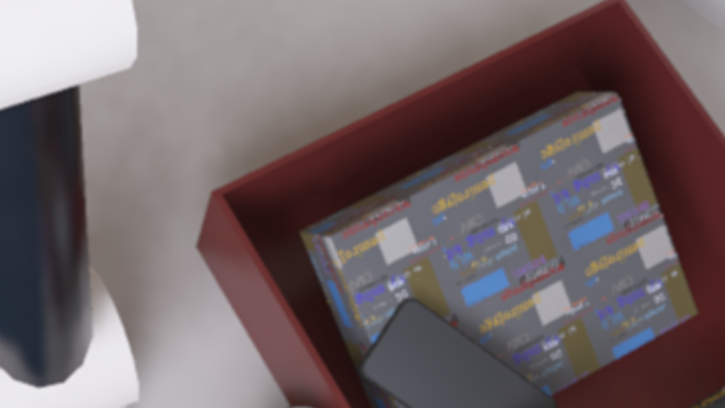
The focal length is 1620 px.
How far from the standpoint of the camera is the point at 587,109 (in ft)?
4.340

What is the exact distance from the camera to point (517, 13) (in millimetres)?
1521

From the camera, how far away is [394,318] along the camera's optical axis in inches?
49.36

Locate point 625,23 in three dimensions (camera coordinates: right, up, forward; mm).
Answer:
(220, 153, 1408)

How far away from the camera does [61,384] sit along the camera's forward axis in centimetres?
116.3

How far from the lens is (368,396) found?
1.318m

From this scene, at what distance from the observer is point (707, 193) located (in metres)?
1.418

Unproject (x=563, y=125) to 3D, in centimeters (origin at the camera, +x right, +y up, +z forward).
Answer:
(15.7, 6.2, 131.5)

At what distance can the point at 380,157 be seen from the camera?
142.1 cm

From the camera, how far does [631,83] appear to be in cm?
144.1

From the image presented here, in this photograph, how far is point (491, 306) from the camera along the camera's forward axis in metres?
1.297
